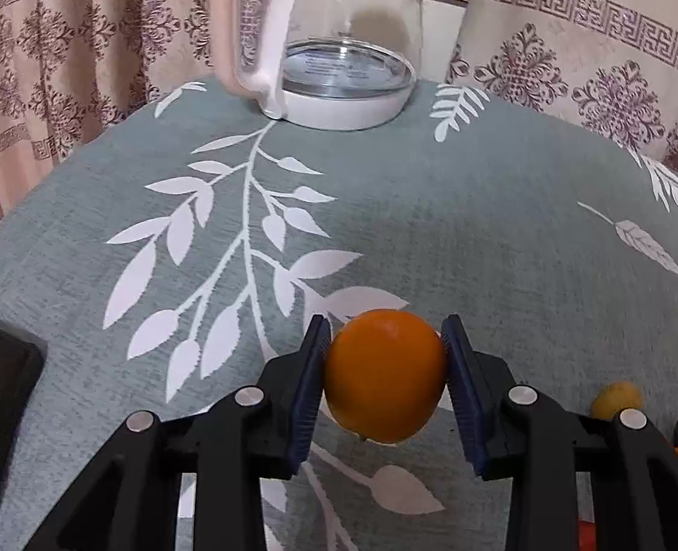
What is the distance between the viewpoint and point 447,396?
0.495 feet

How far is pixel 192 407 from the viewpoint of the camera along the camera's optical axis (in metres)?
0.137

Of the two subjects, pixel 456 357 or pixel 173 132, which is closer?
pixel 456 357

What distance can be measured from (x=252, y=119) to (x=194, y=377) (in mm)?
225

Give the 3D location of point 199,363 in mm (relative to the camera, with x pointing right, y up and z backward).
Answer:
(-60, -39, -150)

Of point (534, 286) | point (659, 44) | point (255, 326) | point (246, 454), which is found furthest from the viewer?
point (659, 44)

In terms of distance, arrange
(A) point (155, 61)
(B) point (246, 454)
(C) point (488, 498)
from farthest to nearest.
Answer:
1. (A) point (155, 61)
2. (C) point (488, 498)
3. (B) point (246, 454)

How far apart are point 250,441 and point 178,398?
8.2 cm

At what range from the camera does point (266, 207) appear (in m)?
0.216

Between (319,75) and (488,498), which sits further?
(319,75)

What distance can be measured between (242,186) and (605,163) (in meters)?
0.357

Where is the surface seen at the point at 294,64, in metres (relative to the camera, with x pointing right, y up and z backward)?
(-0.040, 0.166, -0.264)

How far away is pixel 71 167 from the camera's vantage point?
8.40 inches

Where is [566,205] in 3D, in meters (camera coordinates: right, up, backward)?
(0.177, 0.052, -0.250)

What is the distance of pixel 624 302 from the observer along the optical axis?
7.41 inches

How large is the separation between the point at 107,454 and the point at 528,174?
0.319 metres

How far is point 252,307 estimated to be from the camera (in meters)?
0.172

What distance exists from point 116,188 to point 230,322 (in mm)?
129

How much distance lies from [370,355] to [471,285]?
0.363 ft

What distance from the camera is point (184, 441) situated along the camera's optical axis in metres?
0.074

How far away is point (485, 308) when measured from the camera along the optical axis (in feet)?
0.603

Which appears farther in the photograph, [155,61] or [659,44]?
[155,61]

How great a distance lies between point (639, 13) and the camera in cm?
25.9
